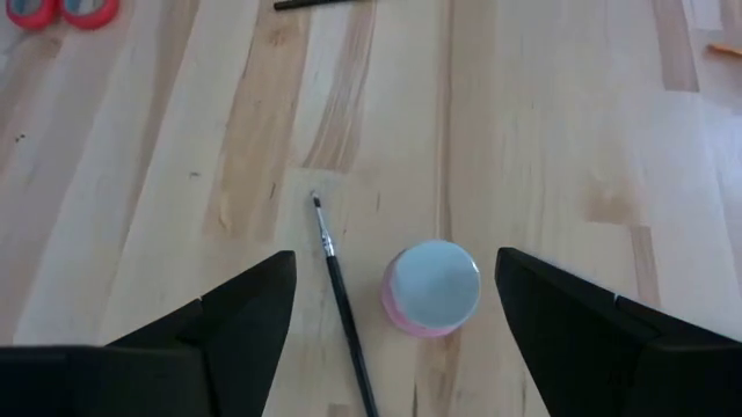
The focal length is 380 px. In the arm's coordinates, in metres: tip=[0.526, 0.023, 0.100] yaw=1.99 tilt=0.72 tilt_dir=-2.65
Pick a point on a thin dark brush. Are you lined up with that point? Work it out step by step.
Thin dark brush: pixel (342, 294)
Spot straight below the gripper: (400, 306)
Offset right in the image ≈ -0.032 m
Offset up in the image ≈ 0.006 m
Image right, in the arm's axes = (cos(yaw), sin(yaw)) = (cos(1.99), sin(1.99)) = (-0.407, 0.913)
Image up, in the arm's axes = (-sin(yaw), cos(yaw)) = (-0.913, -0.407)
Move = offset right * image right + offset up * image up = -0.032 * (-0.407, 0.913) + 0.006 * (-0.913, -0.407) = (0.008, -0.032) m
Target = tip + move = (0.526, 0.023) + (0.008, -0.032) = (0.534, -0.009) m
Distance to move = sqrt(0.008^2 + (-0.032)^2) = 0.033 m
Lined up (within 0.02 m)? 0.033 >= 0.02, so no
